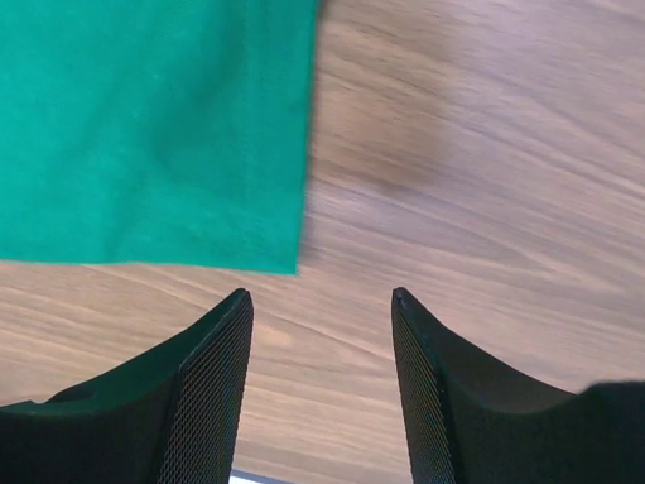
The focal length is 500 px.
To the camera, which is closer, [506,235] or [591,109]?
[591,109]

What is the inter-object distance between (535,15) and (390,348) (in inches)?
5.66

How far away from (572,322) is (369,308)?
86 mm

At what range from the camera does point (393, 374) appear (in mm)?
233

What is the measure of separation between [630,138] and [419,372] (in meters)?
0.117

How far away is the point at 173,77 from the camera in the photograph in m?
0.155

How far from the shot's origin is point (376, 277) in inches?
7.83

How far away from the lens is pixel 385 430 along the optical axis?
0.259 m

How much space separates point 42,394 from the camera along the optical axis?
0.263 m

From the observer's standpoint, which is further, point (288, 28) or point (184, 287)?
point (184, 287)

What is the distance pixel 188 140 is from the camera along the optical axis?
0.550ft

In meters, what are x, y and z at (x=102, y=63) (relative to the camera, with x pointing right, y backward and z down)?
(-0.068, -0.154, -0.055)

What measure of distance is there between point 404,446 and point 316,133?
18.4cm

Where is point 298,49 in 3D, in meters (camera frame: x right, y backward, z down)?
(-0.007, -0.148, -0.058)

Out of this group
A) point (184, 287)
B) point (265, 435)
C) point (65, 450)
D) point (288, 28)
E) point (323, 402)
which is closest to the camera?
point (65, 450)

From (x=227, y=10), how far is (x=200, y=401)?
0.352 feet

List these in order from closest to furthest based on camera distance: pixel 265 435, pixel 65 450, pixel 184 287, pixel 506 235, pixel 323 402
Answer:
1. pixel 65 450
2. pixel 506 235
3. pixel 184 287
4. pixel 323 402
5. pixel 265 435

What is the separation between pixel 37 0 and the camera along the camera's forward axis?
14.5cm

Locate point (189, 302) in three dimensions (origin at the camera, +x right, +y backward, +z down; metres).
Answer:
(-0.057, -0.215, 0.026)

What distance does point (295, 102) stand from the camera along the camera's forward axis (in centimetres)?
15.8

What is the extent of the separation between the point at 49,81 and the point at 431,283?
0.501ft

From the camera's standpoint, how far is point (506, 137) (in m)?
0.160

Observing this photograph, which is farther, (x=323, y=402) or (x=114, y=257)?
(x=323, y=402)
